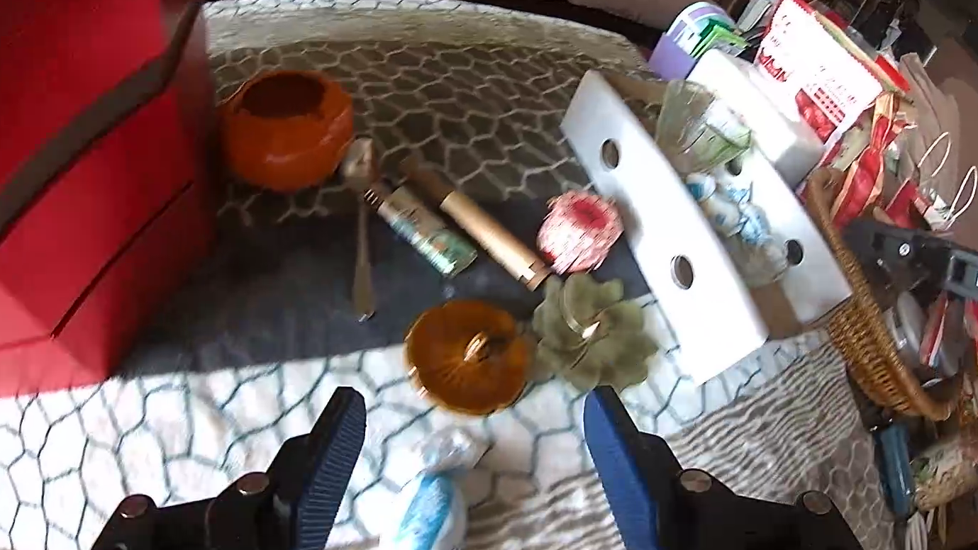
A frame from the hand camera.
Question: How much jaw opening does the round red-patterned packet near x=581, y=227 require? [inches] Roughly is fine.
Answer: 2

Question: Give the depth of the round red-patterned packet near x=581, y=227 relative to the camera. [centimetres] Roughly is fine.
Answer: 25

